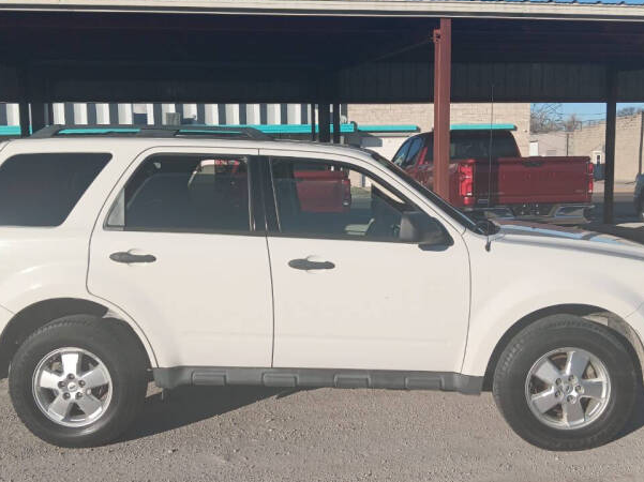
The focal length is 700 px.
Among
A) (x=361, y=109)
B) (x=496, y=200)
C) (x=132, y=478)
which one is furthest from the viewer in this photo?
(x=361, y=109)

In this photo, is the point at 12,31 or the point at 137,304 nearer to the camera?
the point at 137,304

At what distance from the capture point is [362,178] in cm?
433

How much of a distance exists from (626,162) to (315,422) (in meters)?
47.9

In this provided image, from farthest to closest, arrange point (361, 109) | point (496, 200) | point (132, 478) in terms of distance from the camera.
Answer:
point (361, 109) → point (496, 200) → point (132, 478)

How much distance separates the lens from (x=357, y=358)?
13.8ft

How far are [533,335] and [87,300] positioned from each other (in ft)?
8.66

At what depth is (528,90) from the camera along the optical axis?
1788cm

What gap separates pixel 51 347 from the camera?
412 centimetres

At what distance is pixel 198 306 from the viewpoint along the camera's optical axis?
4145 mm

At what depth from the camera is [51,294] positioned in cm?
411

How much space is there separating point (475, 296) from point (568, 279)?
556mm

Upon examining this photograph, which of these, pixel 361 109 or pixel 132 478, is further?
pixel 361 109

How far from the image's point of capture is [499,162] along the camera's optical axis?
11.0m

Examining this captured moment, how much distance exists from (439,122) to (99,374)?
7.14 meters

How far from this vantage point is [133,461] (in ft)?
13.5

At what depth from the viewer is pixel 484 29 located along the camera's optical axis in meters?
11.4

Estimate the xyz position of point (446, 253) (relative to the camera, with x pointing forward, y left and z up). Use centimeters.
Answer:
(414, -74, -7)

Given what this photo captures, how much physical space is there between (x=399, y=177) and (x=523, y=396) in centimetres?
151

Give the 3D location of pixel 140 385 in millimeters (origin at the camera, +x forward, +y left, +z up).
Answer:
(4219, 1095, -871)

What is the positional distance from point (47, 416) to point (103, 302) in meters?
0.77

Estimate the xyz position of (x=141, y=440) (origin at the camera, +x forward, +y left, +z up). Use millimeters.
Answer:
(4381, 1130, -1254)
